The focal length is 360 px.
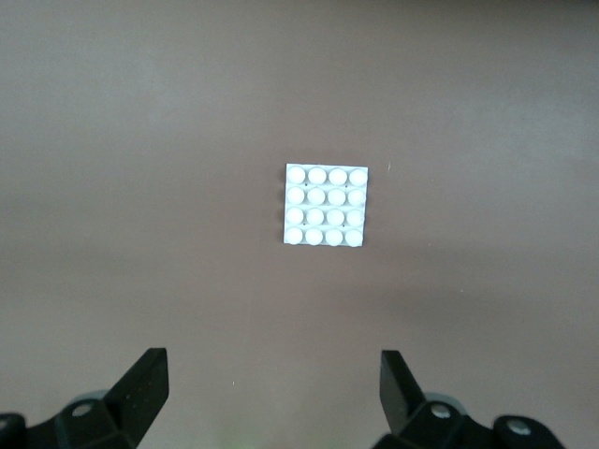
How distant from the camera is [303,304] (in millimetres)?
610

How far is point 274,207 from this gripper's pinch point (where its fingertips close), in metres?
0.43

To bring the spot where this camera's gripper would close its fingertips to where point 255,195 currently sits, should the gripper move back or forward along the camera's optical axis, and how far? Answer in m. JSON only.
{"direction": "forward", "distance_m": 0.411}

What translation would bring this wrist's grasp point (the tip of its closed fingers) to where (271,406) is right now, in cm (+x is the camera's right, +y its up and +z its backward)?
(-4.3, -26.4, -48.3)

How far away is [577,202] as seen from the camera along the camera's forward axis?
1.901 feet

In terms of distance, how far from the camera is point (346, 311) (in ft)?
2.01

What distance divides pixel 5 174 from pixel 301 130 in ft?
1.54

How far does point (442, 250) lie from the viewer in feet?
1.95

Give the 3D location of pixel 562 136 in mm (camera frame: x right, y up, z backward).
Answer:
(407, 140, -559)

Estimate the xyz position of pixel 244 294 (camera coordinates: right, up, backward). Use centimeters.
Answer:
(-9.5, -11.4, -60.6)

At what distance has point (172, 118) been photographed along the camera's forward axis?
550 millimetres

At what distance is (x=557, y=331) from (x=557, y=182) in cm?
25.9

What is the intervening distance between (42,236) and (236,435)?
0.48 m

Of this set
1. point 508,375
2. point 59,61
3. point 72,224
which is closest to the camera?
point 59,61

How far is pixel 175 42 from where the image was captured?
529 millimetres

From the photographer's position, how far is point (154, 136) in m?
0.56

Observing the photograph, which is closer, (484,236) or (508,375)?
(484,236)

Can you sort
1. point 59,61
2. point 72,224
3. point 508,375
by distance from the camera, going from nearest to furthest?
point 59,61
point 72,224
point 508,375

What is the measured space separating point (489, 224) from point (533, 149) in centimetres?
13.4

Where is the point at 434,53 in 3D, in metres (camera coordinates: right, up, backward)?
(0.198, 0.257, -0.535)

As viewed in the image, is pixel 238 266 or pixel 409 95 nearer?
pixel 409 95

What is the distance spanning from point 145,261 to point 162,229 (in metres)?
0.06

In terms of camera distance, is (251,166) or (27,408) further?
(27,408)

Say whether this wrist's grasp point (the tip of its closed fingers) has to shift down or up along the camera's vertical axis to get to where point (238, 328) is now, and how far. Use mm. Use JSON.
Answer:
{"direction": "down", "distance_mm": 116}

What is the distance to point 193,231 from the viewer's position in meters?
0.58

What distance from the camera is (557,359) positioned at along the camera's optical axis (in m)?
0.63

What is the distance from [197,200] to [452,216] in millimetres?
411
